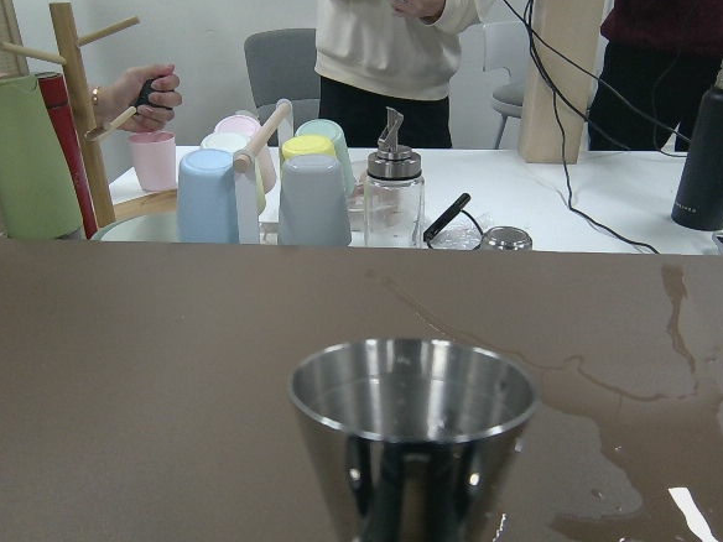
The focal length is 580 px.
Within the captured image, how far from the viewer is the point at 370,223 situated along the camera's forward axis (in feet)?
1.83

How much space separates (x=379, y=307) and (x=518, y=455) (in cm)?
15.7

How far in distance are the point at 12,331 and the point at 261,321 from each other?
0.548 ft

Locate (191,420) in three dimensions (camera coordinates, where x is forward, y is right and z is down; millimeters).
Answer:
(312, -93, 81)

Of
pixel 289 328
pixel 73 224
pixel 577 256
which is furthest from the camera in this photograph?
pixel 73 224

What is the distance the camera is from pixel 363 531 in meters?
0.18

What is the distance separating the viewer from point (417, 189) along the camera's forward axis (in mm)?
545

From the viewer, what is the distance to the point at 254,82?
200.7cm

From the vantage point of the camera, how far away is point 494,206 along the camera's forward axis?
0.88m

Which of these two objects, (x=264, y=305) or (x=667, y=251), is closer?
(x=264, y=305)

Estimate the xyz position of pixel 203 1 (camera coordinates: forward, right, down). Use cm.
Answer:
(211.7, -58.4, -99.7)

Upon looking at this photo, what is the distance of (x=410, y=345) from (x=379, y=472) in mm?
70

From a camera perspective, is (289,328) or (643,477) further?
(289,328)

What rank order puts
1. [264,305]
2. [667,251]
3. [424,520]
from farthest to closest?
[667,251], [264,305], [424,520]

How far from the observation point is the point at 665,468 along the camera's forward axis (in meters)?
0.28

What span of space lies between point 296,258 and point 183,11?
1.99m

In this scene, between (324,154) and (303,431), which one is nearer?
(303,431)

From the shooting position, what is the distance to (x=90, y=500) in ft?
0.87

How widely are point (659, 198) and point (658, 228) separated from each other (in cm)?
12.7

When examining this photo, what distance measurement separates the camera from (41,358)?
0.36m

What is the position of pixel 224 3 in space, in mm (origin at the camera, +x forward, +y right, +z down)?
(2123, -507, -995)

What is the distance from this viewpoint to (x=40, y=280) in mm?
448

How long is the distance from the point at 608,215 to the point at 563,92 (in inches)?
11.05
